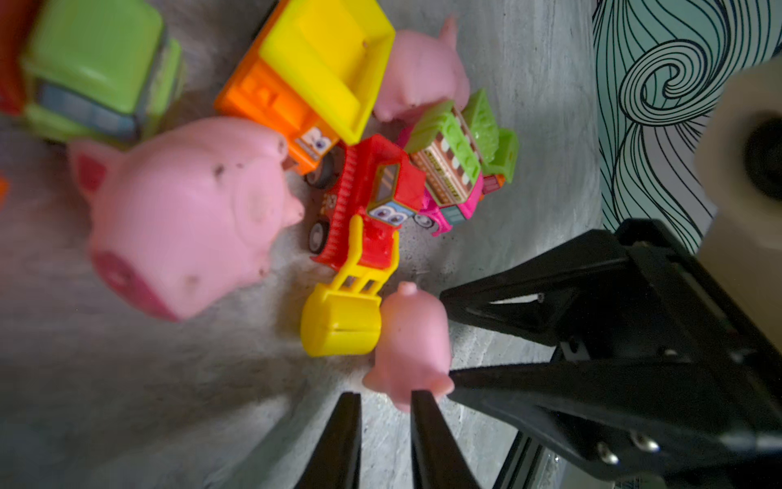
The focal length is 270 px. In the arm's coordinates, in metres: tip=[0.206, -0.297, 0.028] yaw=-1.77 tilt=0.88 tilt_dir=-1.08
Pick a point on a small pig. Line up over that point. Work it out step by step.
Small pig: pixel (410, 347)
Spot straight below the gripper: (348, 384)
Offset right in the picture: about 0.010 m
Offset up in the picture: about 0.017 m
Picture right, in the arm's axes = (cos(yaw), sin(yaw)) = (cos(-1.77), sin(-1.77)) = (-0.198, -0.980)
Picture up, in the arm's axes = (-sin(yaw), cos(yaw)) = (0.980, -0.198)
Move = offset right * picture right + offset up * picture up = 0.010 * (-0.198, -0.980) + 0.017 * (0.980, -0.198) = (0.015, -0.013) m
New position = tip + move = (0.206, -0.297) + (0.015, -0.013) = (0.221, -0.310) m
Distance to move = sqrt(0.015^2 + (-0.013)^2) = 0.01985 m
Lined up to begin with (within 0.02 m)? 0.01985 < 0.02, so yes
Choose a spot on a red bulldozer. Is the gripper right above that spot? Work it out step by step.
Red bulldozer: pixel (367, 208)
Spot straight below the gripper: (348, 384)
Offset right in the picture: about -0.014 m (as if seen from straight overhead; perspective puts the point's pixel right of the landing spot)
Offset up in the picture: about 0.061 m
Picture right, in the arm's axes = (cos(yaw), sin(yaw)) = (cos(-1.77), sin(-1.77)) = (-0.198, -0.980)
Picture up, in the arm's axes = (-sin(yaw), cos(yaw)) = (0.980, -0.198)
Move = offset right * picture right + offset up * picture up = -0.014 * (-0.198, -0.980) + 0.061 * (0.980, -0.198) = (0.063, 0.002) m
New position = tip + move = (0.206, -0.297) + (0.063, 0.002) = (0.269, -0.295) m
Distance to move = sqrt(0.063^2 + 0.002^2) = 0.063 m
Lined up (within 0.02 m)? 0.063 >= 0.02, so no
